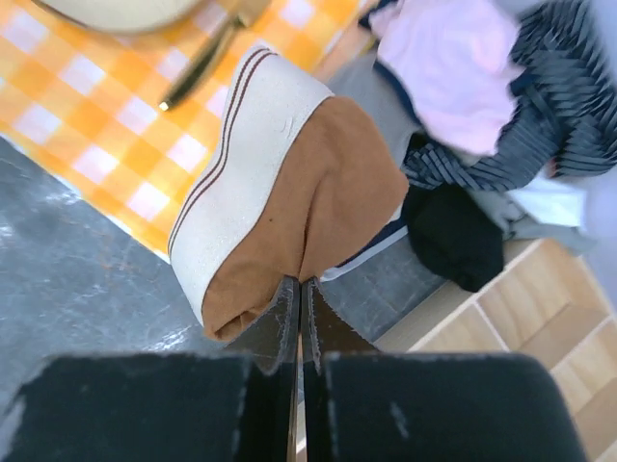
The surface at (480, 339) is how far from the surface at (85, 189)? Close to 383 mm.
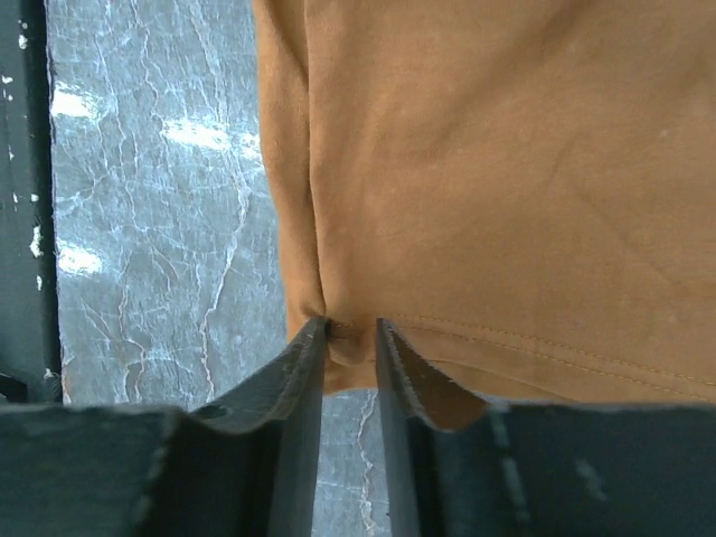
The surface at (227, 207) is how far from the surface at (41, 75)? Close to 76 mm.
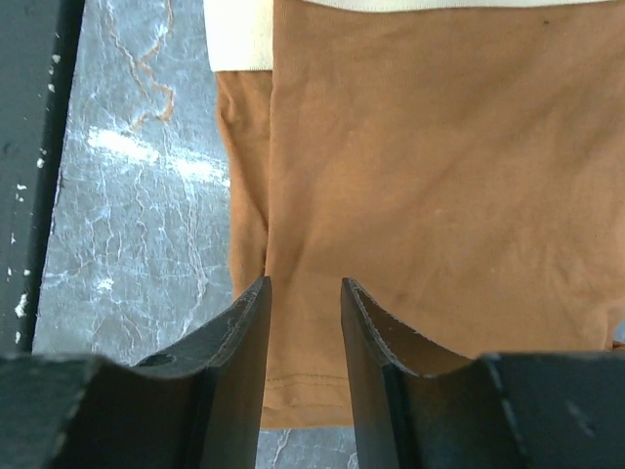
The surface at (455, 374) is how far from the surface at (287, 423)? Close to 175 mm.
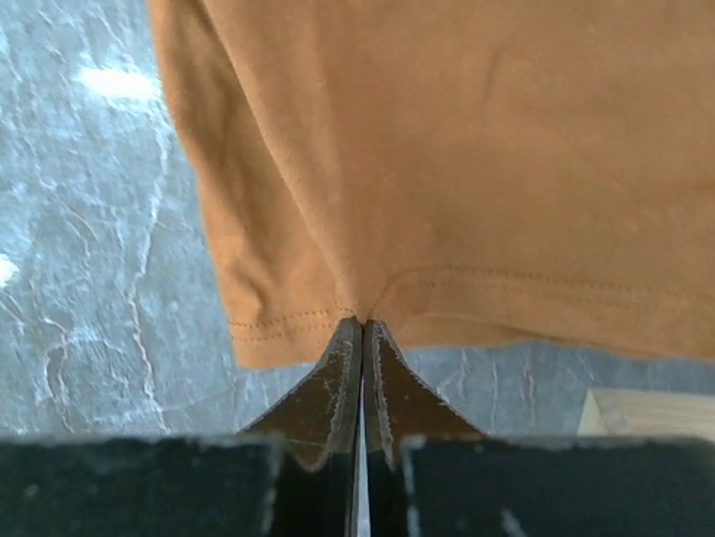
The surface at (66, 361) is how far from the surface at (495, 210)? Close to 163 mm.
